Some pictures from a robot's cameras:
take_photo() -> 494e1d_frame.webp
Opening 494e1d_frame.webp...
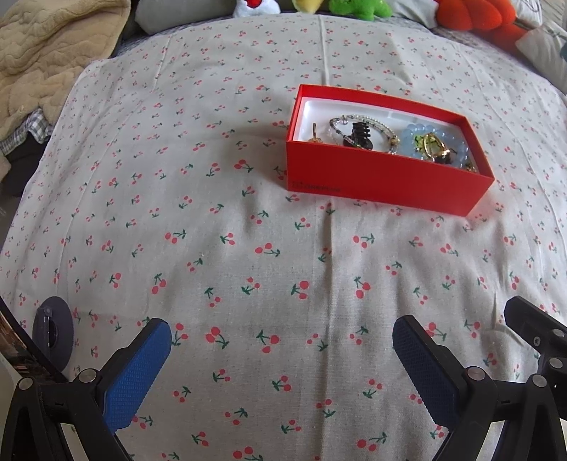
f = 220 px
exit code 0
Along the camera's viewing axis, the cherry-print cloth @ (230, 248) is 20.1 centimetres out.
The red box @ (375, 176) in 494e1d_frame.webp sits 19.4 centimetres from the camera.
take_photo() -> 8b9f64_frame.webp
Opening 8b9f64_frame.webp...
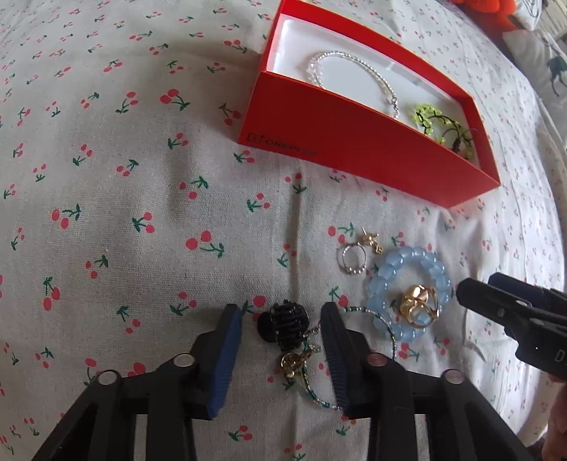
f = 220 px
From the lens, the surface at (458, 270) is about 17.5 centimetres away.
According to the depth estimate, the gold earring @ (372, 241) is 15.6 centimetres from the camera.
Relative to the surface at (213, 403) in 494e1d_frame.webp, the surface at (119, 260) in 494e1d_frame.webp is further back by 6.1 centimetres.
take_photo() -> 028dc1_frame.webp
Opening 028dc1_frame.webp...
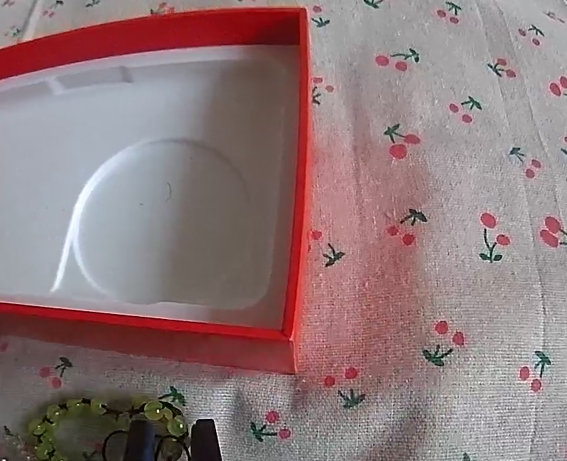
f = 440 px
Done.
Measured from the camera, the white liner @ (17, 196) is 12.3 centimetres away.
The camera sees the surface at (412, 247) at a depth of 13.8 centimetres.
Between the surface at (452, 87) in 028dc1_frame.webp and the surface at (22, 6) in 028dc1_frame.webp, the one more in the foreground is the surface at (452, 87) in 028dc1_frame.webp.
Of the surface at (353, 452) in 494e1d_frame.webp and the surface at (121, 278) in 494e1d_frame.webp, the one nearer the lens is the surface at (353, 452) in 494e1d_frame.webp.
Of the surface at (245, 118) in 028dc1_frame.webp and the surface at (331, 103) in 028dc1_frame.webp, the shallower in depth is the surface at (245, 118) in 028dc1_frame.webp.
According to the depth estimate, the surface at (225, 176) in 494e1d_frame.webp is 23.4 centimetres from the camera.
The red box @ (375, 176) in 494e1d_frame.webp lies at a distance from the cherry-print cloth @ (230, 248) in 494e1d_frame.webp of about 12.8 centimetres.
